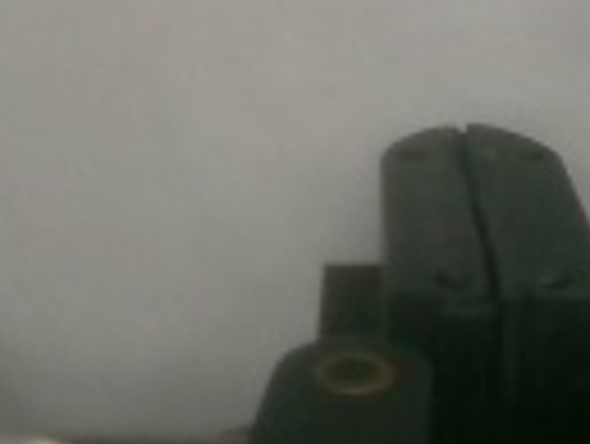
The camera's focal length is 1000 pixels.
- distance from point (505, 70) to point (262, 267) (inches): 1.4
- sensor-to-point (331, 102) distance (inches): 4.6
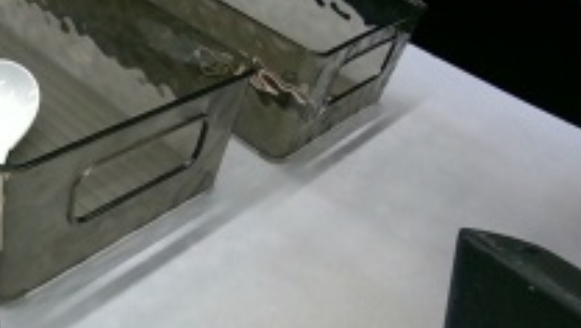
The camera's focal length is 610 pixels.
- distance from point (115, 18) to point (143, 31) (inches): 0.9
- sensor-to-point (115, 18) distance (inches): 13.7
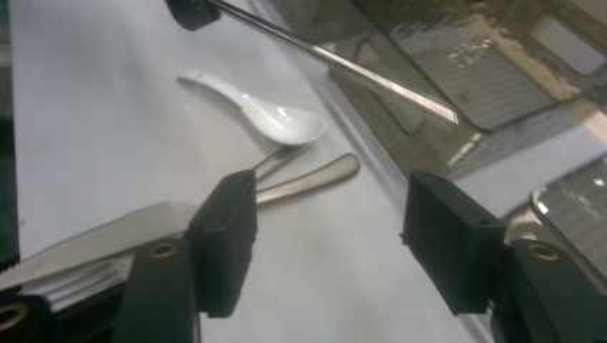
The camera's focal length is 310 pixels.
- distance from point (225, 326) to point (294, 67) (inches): 9.0
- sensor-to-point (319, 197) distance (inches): 8.8
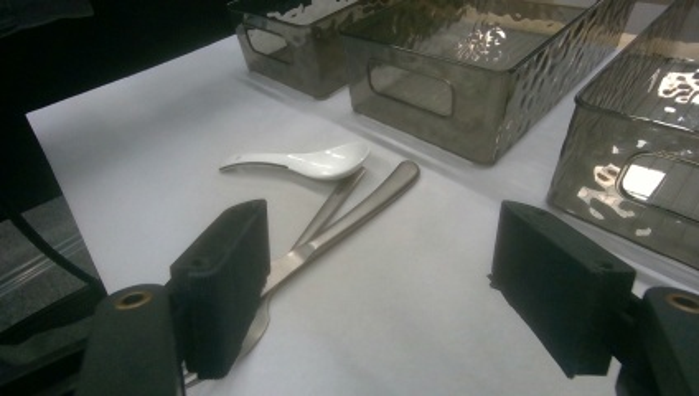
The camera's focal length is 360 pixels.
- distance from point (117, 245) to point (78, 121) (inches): 9.4
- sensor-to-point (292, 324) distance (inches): 7.8
